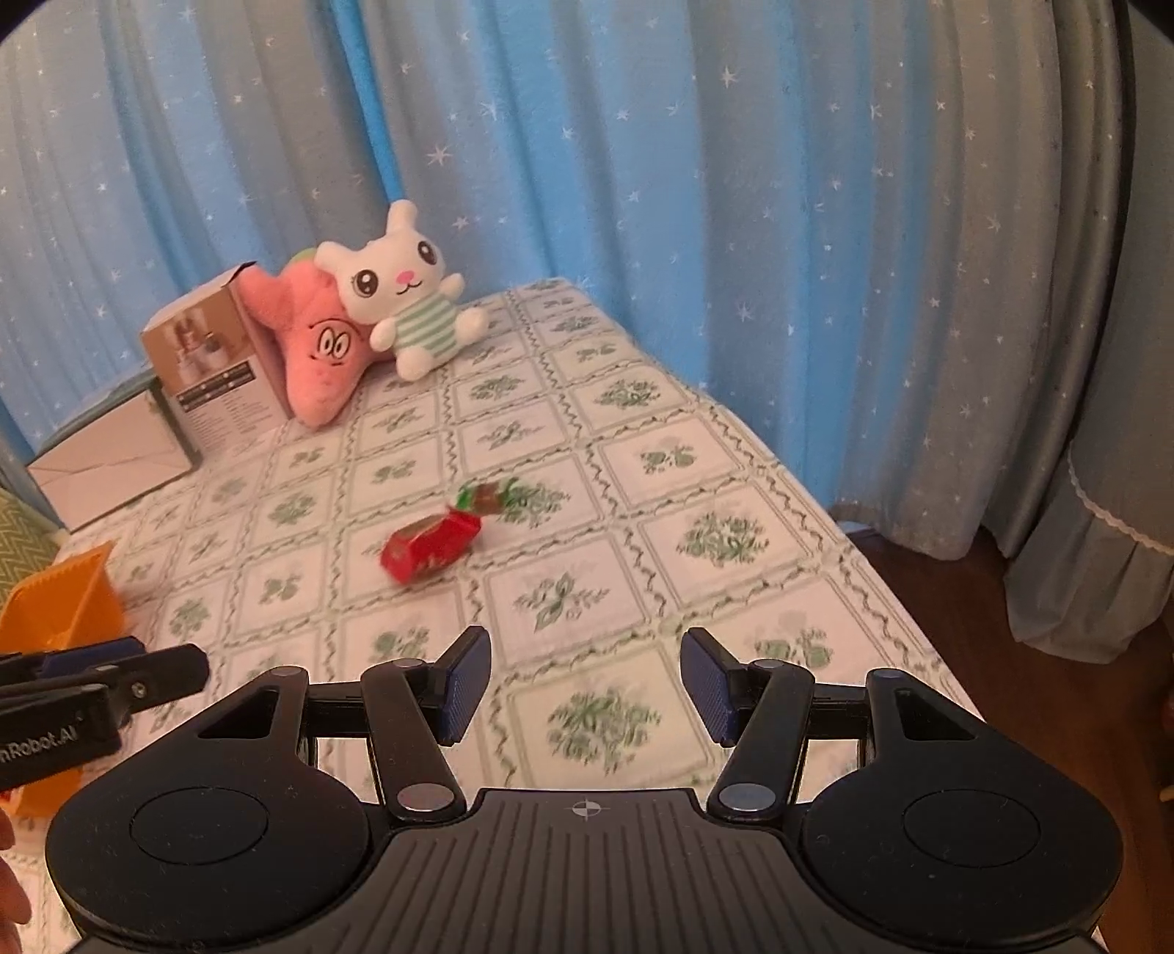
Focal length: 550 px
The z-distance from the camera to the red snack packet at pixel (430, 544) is 13.1 inches.
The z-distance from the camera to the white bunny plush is 19.6 inches.
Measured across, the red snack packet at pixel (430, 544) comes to 1.4 inches.
